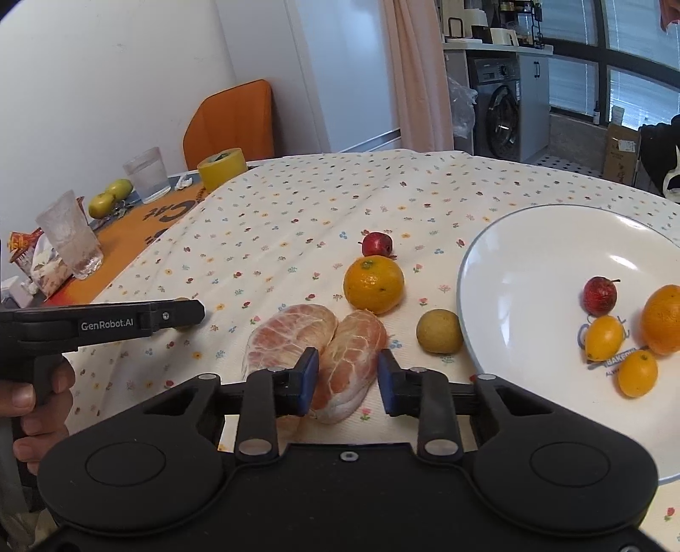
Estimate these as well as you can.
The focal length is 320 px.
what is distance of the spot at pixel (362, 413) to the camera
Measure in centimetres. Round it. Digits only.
16

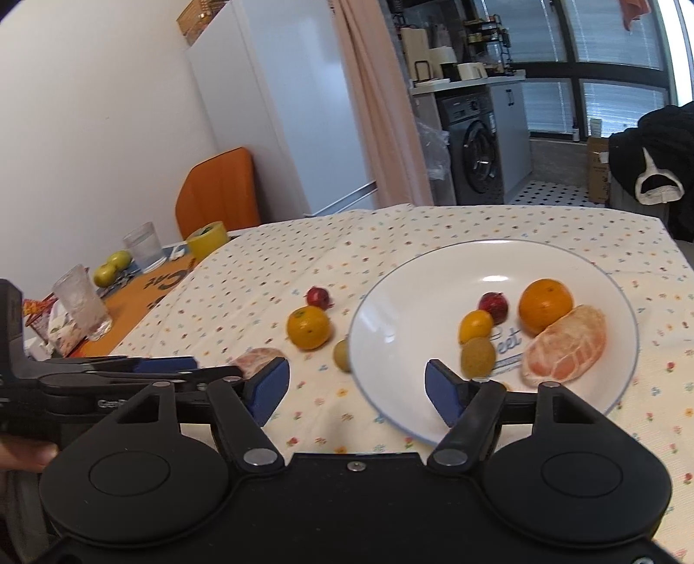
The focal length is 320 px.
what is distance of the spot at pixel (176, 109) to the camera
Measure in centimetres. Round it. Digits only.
108

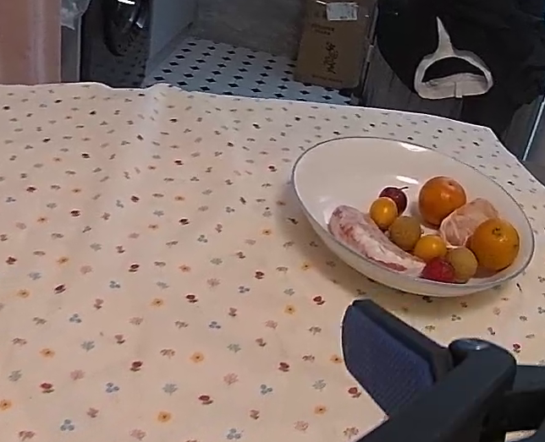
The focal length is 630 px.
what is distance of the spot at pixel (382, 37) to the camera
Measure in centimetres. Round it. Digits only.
137

